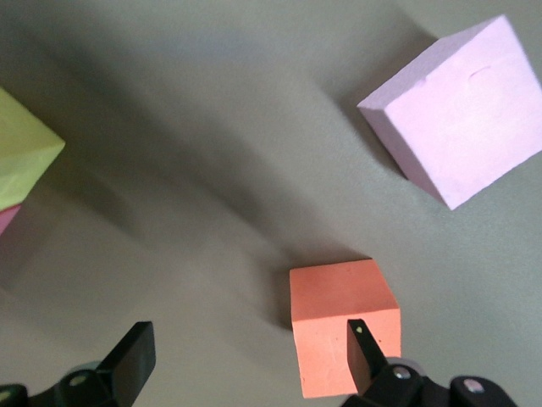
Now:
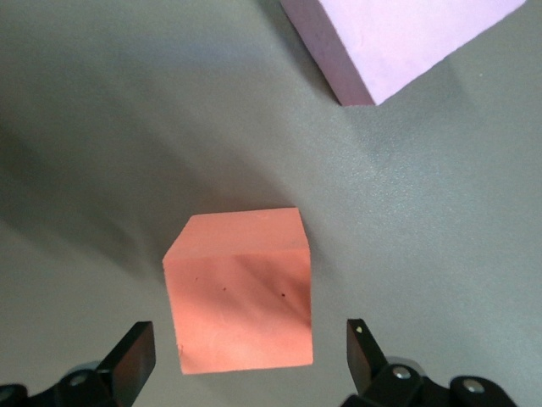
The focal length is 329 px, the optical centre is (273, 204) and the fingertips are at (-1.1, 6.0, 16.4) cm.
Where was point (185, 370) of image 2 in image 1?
[305, 395]
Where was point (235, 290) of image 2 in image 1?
[344, 339]
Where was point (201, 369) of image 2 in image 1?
[318, 394]
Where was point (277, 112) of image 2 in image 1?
[355, 189]
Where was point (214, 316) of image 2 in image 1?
[328, 358]
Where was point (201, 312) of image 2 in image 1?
[318, 355]
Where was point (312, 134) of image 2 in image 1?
[384, 203]
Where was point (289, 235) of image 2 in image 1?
[379, 293]
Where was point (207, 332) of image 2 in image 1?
[323, 369]
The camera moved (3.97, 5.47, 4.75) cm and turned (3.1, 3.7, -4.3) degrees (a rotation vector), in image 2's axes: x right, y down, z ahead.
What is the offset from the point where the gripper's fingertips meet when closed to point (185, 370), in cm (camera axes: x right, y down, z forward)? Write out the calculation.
Same point in image 1: (305, 395)
Lens distortion: small
With the camera's turn undone = (305, 395) rotated by (-3.1, -3.7, 4.3) degrees = (269, 420)
Parallax in x = 269 - 185 = 84 px
Pixels from centre = 269 - 273 = -4 px
Depth = (focal length * move right - pixels from centre * move ahead) / parallax = (329 * 3.97 - (-4) * 4.75) / 84 = (1306.13 - (-19)) / 84 = 1325.13 / 84 = 15.8 cm
Right of the camera = (x - centre x) * depth / focal length = (185 - 273) * 15.8 / 329 = -4.2 cm
Down from the camera = (y - centre y) * depth / focal length = (370 - 204) * 15.8 / 329 = 8.0 cm
Offset = (right, down, depth) - fingertips = (-4.2, 8.0, 15.8) - (-1.1, 6.0, 16.4) = (-3.1, 2.0, -0.6) cm
Is that point where the fingertips would close? no
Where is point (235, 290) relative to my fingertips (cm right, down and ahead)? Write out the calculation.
Same point in image 1: (344, 339)
Lens distortion: small
With the camera's turn undone = (344, 339) rotated by (-3.1, -3.7, 4.3) degrees = (312, 363)
Parallax in x = 312 - 235 = 77 px
Pixels from centre = 312 - 273 = 39 px
Depth = (focal length * move right - pixels from centre * move ahead) / parallax = (329 * 3.97 - 39 * 4.75) / 77 = (1306.13 - 185.25) / 77 = 1120.88 / 77 = 14.6 cm
Right of the camera = (x - centre x) * depth / focal length = (235 - 273) * 14.6 / 329 = -1.7 cm
Down from the camera = (y - centre y) * depth / focal length = (290 - 204) * 14.6 / 329 = 3.8 cm
Offset = (right, down, depth) - fingertips = (-1.7, 3.8, 14.6) - (-1.1, 6.0, 16.4) = (-0.6, -2.2, -1.8) cm
Is that point where the fingertips would close? no
